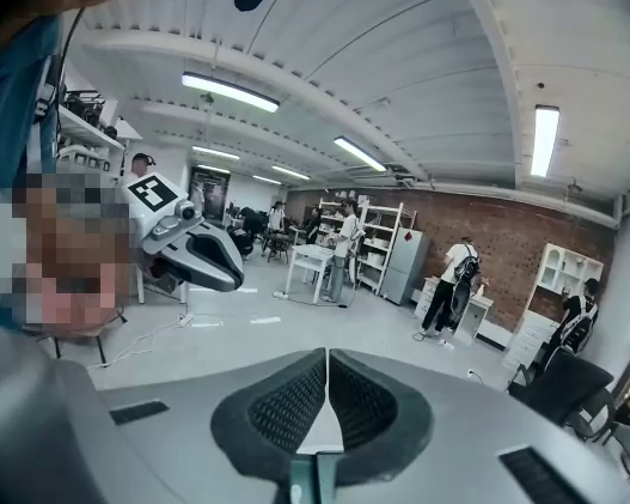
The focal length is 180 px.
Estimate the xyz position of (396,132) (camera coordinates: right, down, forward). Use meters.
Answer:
(1.180, -1.799, 2.263)

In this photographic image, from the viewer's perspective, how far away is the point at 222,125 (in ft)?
9.584

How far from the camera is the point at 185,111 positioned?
245.0 cm

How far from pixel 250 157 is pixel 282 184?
1.409 metres

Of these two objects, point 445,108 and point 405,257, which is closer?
point 445,108

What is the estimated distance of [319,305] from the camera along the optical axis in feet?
8.557

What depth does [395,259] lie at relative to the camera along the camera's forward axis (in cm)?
334.2

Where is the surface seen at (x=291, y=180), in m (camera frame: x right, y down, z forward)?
(-0.781, -2.296, 5.583)

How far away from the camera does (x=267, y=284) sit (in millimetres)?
2951

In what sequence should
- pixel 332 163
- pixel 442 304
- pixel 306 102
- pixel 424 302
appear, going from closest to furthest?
pixel 306 102, pixel 442 304, pixel 424 302, pixel 332 163

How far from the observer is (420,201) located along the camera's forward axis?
3.445 metres

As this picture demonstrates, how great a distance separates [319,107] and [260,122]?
156.9cm

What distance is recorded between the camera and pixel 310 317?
2228mm

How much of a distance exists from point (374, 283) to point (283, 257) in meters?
2.395

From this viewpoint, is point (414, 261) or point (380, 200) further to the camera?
point (380, 200)

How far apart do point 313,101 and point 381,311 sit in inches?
126.54

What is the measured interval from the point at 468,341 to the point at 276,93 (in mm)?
4610

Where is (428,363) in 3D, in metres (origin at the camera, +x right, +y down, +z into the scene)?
(1.271, 1.265, 1.618)

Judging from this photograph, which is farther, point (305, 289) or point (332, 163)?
point (332, 163)

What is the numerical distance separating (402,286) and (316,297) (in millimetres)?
1737

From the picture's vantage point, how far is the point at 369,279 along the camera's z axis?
12.726ft

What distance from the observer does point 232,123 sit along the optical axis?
2972mm

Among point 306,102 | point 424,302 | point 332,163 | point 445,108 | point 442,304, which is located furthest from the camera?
point 332,163
